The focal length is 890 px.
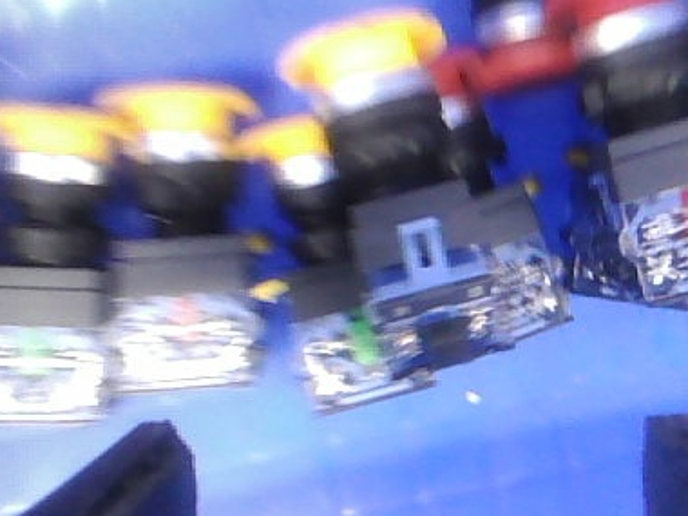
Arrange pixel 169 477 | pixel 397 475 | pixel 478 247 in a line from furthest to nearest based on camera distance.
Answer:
pixel 397 475
pixel 478 247
pixel 169 477

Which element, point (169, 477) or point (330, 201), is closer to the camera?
point (169, 477)

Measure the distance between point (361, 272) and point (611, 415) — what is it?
0.320ft

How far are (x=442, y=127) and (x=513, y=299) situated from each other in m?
0.051

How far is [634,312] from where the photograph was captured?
0.235 m

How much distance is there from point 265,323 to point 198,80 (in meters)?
0.069

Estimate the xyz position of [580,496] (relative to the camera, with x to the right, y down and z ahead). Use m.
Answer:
(0.065, 0.066, 0.242)

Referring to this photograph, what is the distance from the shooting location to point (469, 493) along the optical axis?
9.65 inches

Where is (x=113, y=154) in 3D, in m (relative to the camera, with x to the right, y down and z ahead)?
(-0.054, -0.024, 0.218)

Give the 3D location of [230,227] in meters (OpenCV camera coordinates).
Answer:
(-0.028, -0.008, 0.222)

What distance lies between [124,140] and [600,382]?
0.451ft

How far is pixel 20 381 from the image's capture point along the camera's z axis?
213mm

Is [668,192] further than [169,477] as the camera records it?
Yes

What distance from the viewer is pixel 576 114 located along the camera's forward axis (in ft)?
0.779

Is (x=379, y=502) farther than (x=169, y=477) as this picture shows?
Yes

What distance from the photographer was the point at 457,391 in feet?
0.798

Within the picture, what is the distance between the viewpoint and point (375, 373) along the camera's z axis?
220 mm

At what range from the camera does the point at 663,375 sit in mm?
235

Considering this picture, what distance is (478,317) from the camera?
186 mm

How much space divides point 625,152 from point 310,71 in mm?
69

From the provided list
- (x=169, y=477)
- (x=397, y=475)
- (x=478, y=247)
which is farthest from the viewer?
(x=397, y=475)

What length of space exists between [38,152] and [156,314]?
0.145 ft

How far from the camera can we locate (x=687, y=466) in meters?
0.099
